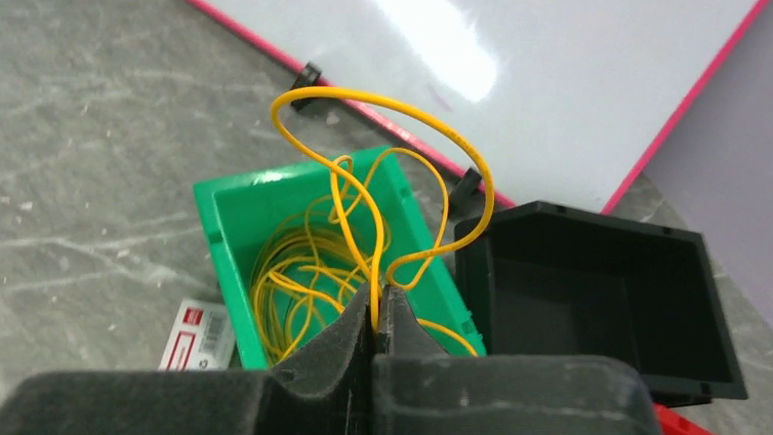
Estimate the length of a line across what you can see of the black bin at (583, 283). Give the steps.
Physical span ~ 18.9 cm
Opposite edges: (457, 274), (727, 328)
Span in pixels = sqrt((727 - 457)**2 + (328 - 274)**2) = 275 px
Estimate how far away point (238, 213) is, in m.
0.263
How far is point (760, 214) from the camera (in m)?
0.397
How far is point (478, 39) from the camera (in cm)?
33.5
